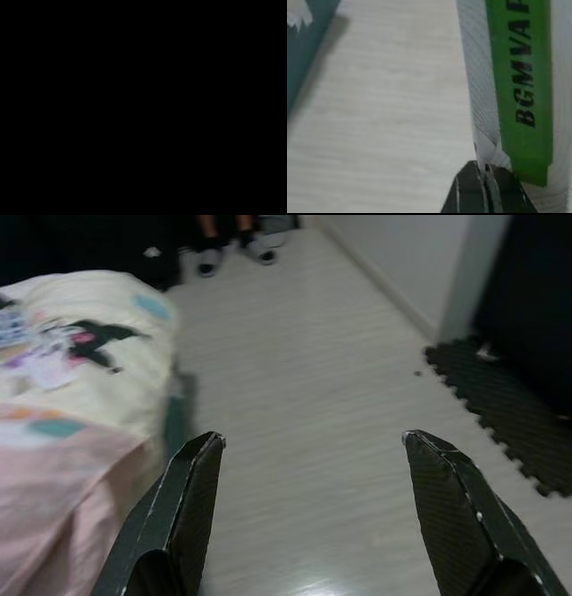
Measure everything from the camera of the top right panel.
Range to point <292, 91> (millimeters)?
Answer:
959 millimeters.
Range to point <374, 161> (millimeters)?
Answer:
864 millimeters.
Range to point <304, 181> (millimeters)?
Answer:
851 millimeters.
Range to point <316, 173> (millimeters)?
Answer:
859 millimeters.
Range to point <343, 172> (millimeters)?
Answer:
852 millimeters.
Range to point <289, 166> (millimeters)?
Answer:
871 millimeters.
